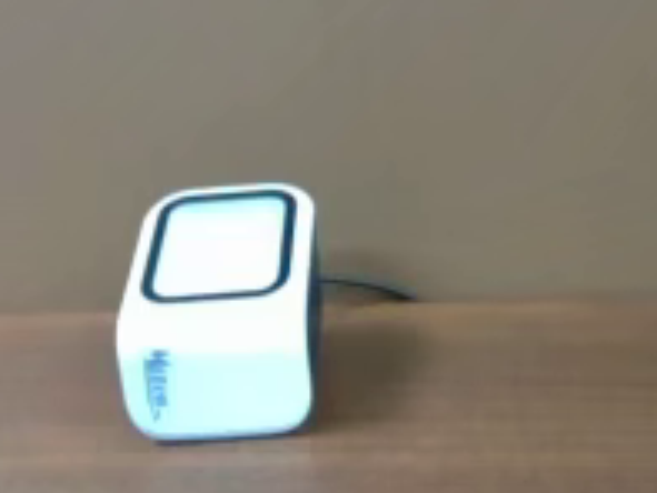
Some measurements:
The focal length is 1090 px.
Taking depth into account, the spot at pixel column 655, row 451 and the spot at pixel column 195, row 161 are 31.9 centimeters apart.
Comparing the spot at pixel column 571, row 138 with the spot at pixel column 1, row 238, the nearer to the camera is the spot at pixel column 571, row 138.
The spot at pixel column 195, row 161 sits 64.6 centimeters from the camera.
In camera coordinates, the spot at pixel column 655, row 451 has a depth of 46.1 centimeters.
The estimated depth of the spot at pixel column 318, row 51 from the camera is 60.6 centimeters.
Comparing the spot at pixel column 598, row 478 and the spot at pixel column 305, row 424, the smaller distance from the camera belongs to the spot at pixel column 598, row 478.
